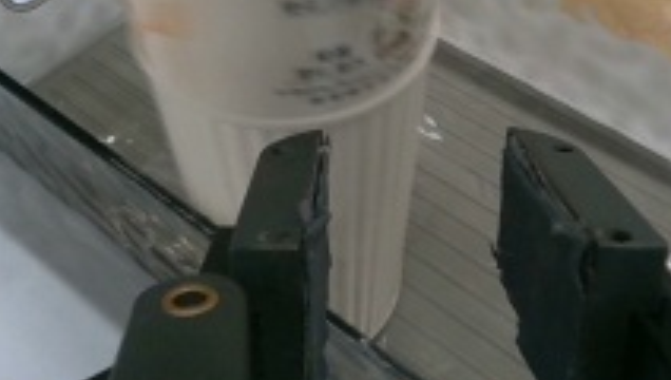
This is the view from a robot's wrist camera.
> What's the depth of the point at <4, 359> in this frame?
0.212 m
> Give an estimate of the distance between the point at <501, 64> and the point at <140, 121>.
0.143 m
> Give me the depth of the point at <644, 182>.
0.244 m
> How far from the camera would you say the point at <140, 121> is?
0.260 m
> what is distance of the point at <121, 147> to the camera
0.254 m
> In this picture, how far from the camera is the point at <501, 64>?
0.272 m
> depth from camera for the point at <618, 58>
0.233 m
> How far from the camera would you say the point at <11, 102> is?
0.182 m
